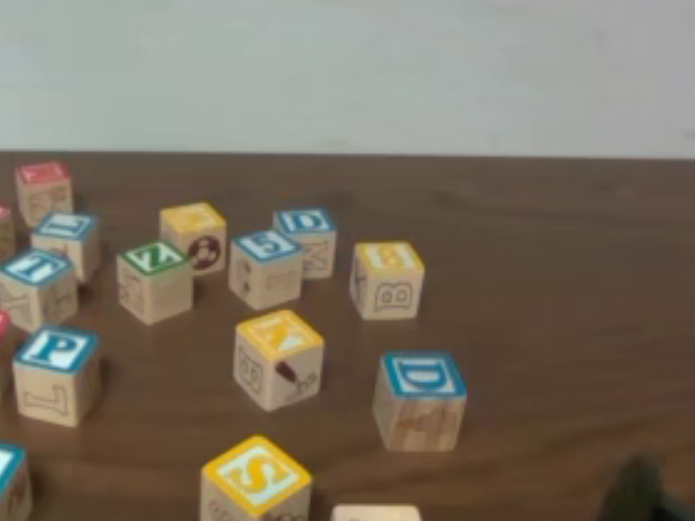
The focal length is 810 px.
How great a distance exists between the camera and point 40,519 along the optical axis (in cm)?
28.9

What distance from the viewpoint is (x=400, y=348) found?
413mm

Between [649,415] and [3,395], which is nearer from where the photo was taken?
[3,395]

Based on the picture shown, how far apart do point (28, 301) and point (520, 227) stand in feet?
1.03

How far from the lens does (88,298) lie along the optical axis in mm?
421

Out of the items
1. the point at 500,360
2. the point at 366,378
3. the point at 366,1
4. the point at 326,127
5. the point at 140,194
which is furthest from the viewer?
the point at 326,127

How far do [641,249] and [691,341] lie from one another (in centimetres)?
9.6

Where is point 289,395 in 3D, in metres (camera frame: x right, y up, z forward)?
(-0.027, -0.060, 0.361)

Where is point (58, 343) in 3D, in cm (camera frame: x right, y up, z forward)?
(-12.5, -3.6, 33.2)

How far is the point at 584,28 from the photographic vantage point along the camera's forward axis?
608 mm

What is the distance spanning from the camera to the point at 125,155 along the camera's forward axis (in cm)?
59.3

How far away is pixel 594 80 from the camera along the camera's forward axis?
63.0 centimetres

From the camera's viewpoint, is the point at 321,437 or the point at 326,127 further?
the point at 326,127

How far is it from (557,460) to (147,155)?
1.226 ft

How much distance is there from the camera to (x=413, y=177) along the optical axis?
597 millimetres

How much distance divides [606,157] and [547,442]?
0.35 meters

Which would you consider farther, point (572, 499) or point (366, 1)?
point (366, 1)

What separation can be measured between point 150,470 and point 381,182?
12.47 inches

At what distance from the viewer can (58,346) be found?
0.33m

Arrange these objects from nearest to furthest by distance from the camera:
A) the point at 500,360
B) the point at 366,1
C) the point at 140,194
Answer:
the point at 500,360
the point at 140,194
the point at 366,1

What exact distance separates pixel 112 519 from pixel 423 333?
0.631 feet

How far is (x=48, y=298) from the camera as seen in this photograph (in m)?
0.38

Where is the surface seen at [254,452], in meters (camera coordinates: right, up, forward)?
(-0.034, -0.070, 0.290)
